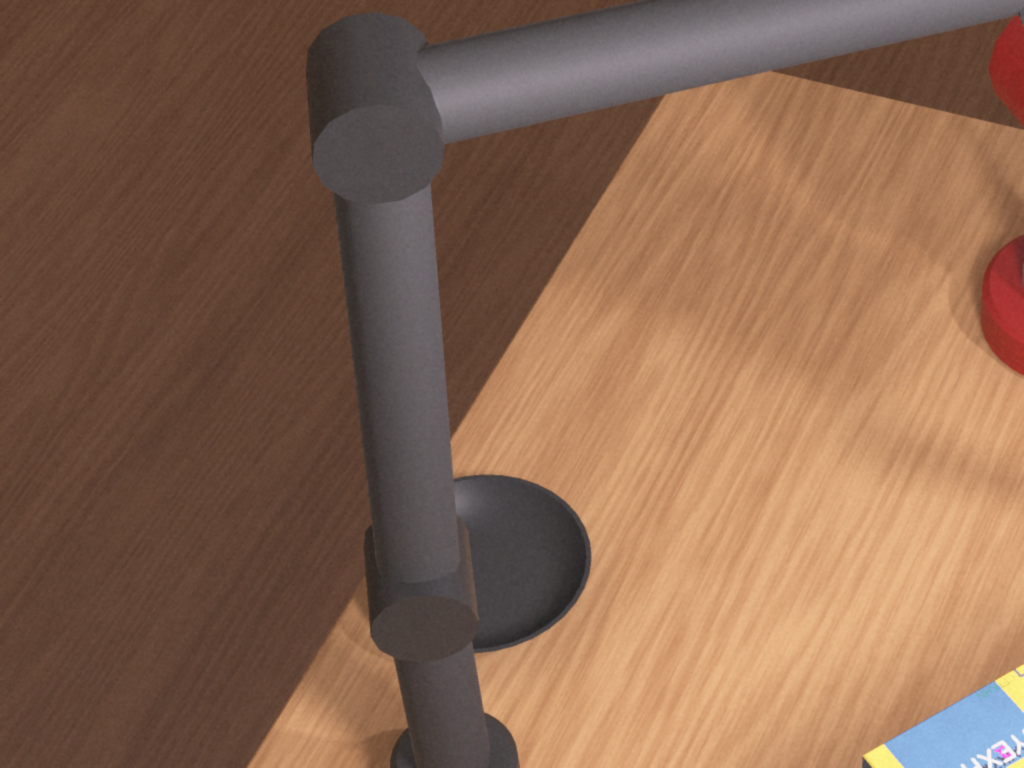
Say which is more distant from the camera: point column 451, row 415 or point column 477, row 713.
Answer:
point column 451, row 415
Would point column 583, row 14 be more than 2.2m from the camera in this shot?
Answer:
no
distance point column 733, row 92 and point column 466, row 524
Answer:
0.41m
How far off is point column 733, row 92 from whoever took this picture?
Answer:
1.74m
Let me know the depth of point column 485, row 515.
Answer:
1.50m
how far between point column 477, row 713 and point column 490, row 755
Answer:
0.05m
